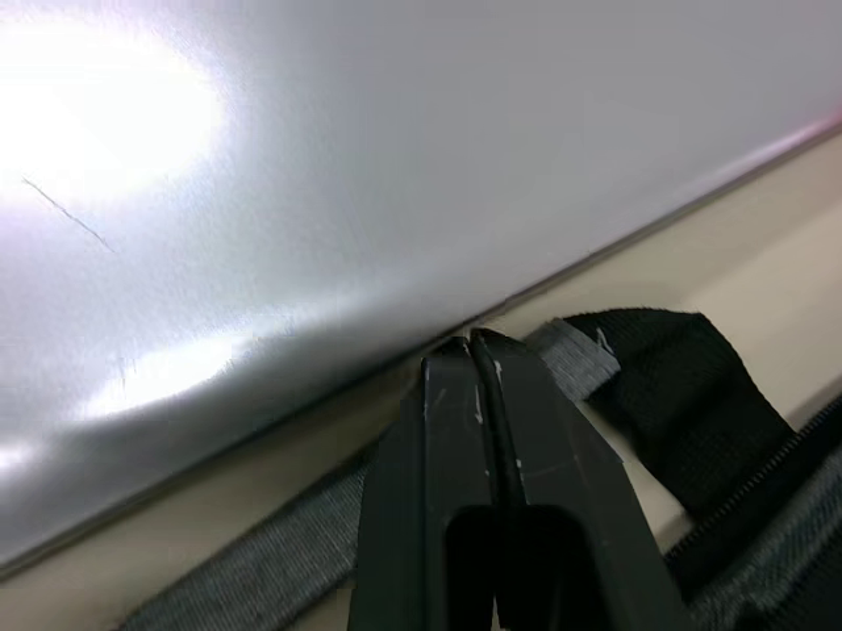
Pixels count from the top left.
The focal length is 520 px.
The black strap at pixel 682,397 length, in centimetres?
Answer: 4.6 cm
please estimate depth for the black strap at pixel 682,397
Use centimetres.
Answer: 11.2 cm
